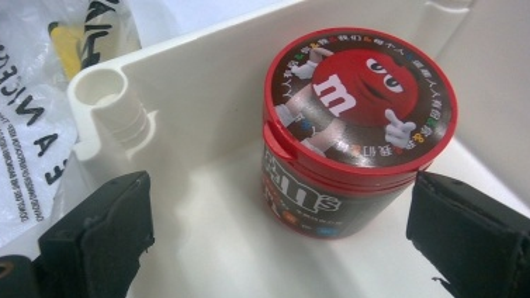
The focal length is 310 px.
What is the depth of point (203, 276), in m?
0.144
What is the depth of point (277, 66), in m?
0.107
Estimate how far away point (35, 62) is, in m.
0.201
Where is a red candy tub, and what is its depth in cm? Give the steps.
Pixel: (357, 132)
Opposite edges: (263, 130), (451, 136)
Apparent size = √((451 − 263)² + (136 − 130)²) = 188 px
Real size ≈ 5.9 cm
Distance from the camera = focal length × real size / apparent size = 310 × 5.9 / 188 = 9.7 cm
